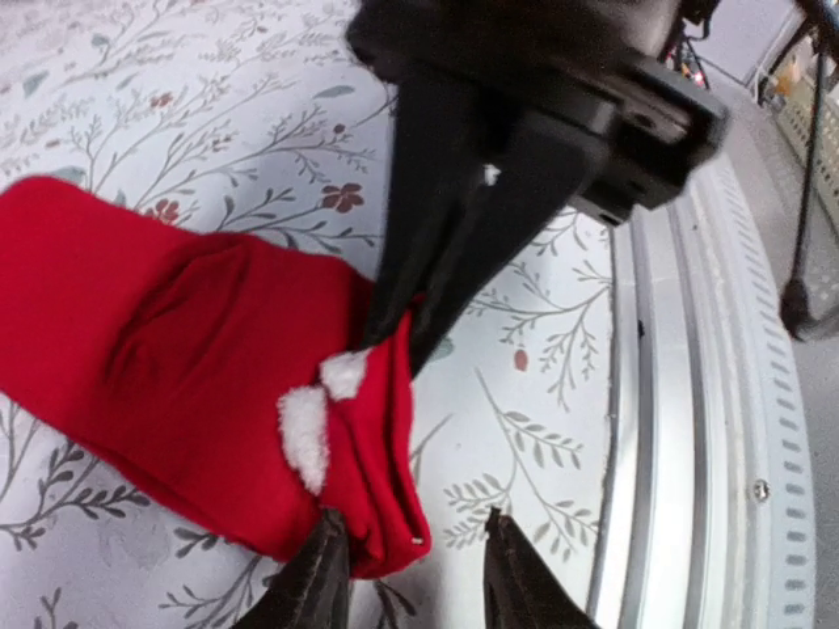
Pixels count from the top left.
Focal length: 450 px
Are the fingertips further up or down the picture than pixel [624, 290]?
down
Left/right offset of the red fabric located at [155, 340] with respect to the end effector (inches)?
left by 3.1 in
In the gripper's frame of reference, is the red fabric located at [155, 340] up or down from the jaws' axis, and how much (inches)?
up by 1.1 in
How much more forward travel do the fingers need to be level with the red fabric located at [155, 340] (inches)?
1.6 in
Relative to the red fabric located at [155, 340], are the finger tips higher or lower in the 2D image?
lower
